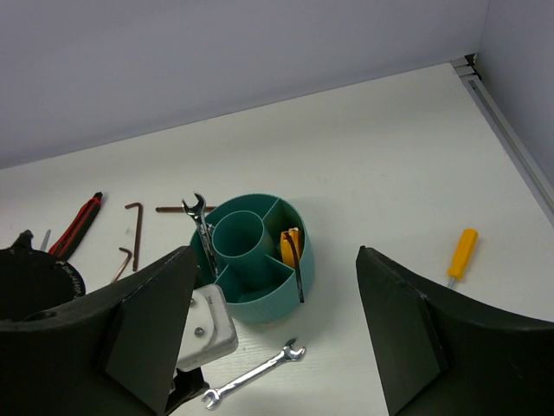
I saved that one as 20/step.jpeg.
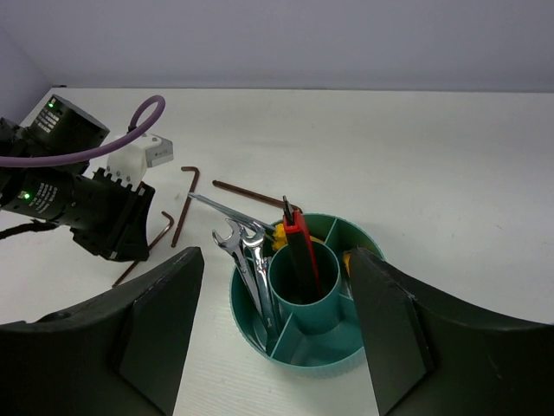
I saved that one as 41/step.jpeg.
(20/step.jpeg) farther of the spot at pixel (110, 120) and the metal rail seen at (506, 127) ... the spot at pixel (110, 120)
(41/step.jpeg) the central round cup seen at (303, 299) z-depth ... 30 cm
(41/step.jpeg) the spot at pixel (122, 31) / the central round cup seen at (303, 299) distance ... 62 cm
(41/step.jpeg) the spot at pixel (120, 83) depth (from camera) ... 76 cm
